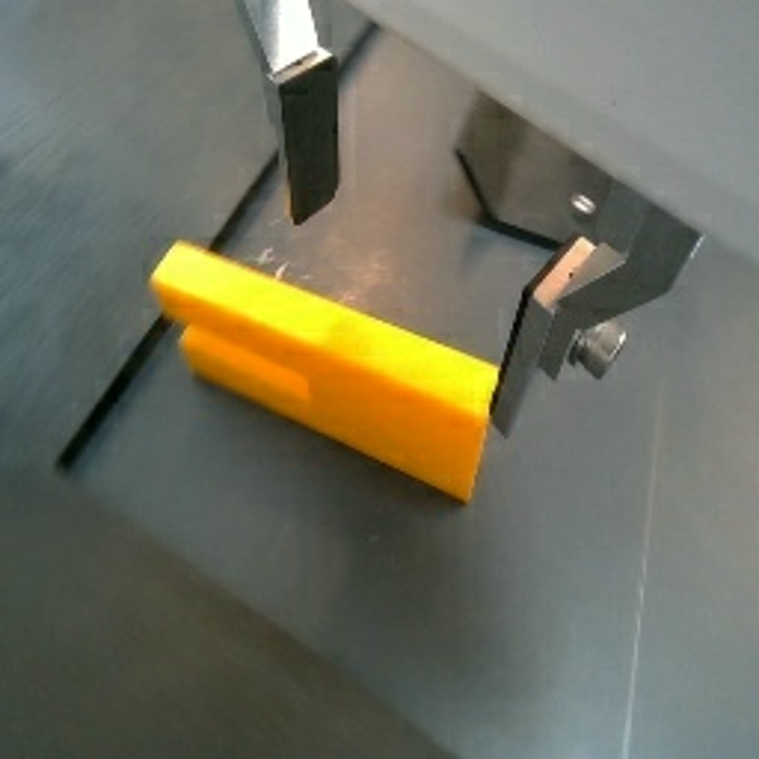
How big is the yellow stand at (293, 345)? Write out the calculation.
Actual span ≈ 14.8 cm
Opposite edges: (152, 278), (481, 434)
Span in pixels = sqrt((481 - 152)^2 + (434 - 278)^2) = 364 px
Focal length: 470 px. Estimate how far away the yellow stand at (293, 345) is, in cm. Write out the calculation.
Depth = focal length * actual span / span in pixels = 470 * 14.8 / 364 = 19.1 cm
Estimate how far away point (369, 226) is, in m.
0.29
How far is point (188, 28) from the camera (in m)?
0.28
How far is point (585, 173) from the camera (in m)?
0.29
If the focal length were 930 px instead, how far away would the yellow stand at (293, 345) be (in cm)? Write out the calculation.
Depth = focal length * actual span / span in pixels = 930 * 14.8 / 364 = 37.8 cm
